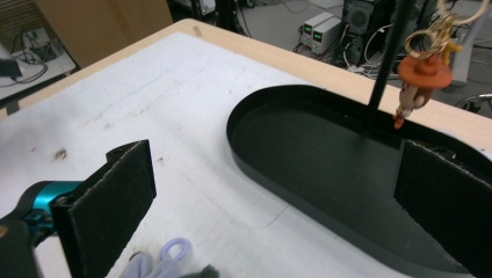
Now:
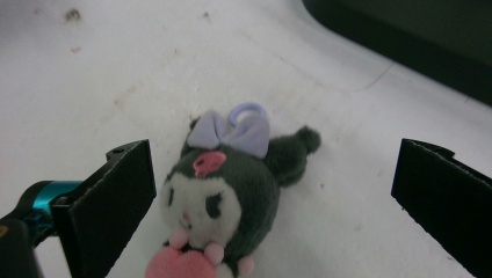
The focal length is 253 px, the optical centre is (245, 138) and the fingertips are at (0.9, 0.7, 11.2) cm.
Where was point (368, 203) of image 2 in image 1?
out of view
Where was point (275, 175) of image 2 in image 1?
out of view
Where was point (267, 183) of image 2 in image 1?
out of view
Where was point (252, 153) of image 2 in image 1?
out of view
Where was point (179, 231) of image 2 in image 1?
out of view
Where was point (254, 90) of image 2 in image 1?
[186, 226]
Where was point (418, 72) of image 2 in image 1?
[304, 213]
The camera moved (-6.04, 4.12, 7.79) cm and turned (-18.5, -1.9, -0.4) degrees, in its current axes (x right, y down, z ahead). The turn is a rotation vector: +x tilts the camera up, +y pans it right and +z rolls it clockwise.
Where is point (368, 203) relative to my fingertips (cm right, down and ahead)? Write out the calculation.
In image 1: out of view, so can't triangulate
Depth ≈ 15.7 cm
Right of the camera = (x − centre x) × depth ÷ focal length = (368 − 245) × 15.7 ÷ 253 = 7.6 cm
Down from the camera = (y − centre y) × depth ÷ focal length = (203 − 138) × 15.7 ÷ 253 = 4.0 cm
Offset = (right, down, depth) − fingertips = (7.6, 4.0, 15.7) − (0.9, 0.7, 11.2) = (6.7, 3.3, 4.5) cm
Would the fingertips close on that exact spot? no
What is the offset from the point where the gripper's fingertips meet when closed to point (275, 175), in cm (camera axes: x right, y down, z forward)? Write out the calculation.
In image 1: out of view, so can't triangulate
Depth ≈ 13.6 cm
Right of the camera = (x − centre x) × depth ÷ focal length = (275 − 245) × 13.6 ÷ 253 = 1.6 cm
Down from the camera = (y − centre y) × depth ÷ focal length = (175 − 138) × 13.6 ÷ 253 = 2.0 cm
Offset = (right, down, depth) − fingertips = (1.6, 2.0, 13.6) − (0.9, 0.7, 11.2) = (0.7, 1.3, 2.4) cm
Would the fingertips close on that exact spot? no
